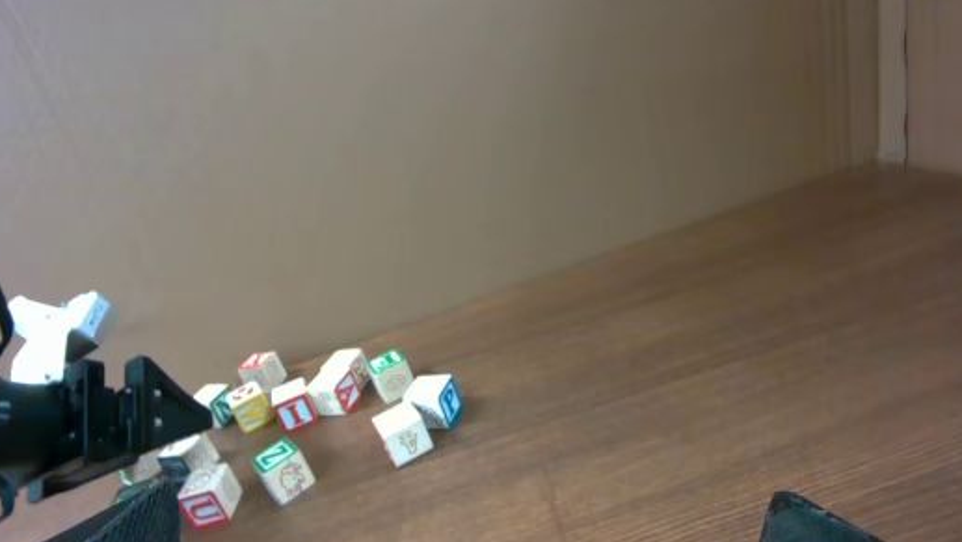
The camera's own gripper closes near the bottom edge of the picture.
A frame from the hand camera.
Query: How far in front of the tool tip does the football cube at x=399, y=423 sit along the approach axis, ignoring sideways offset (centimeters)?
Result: 28 centimeters
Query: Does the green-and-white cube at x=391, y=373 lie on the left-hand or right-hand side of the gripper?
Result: left
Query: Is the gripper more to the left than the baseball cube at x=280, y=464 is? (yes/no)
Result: no
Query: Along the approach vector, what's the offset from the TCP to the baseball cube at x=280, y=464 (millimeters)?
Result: 268 millimeters
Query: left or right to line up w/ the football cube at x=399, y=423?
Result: left
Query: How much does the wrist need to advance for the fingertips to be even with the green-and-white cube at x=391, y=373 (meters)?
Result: 0.36 meters
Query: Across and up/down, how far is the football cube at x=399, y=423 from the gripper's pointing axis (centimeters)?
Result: left by 5 centimeters / down by 19 centimeters
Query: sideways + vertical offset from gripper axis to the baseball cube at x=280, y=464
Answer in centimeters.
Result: left by 14 centimeters / down by 21 centimeters
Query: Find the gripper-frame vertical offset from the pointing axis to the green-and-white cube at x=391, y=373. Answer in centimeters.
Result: down by 19 centimeters
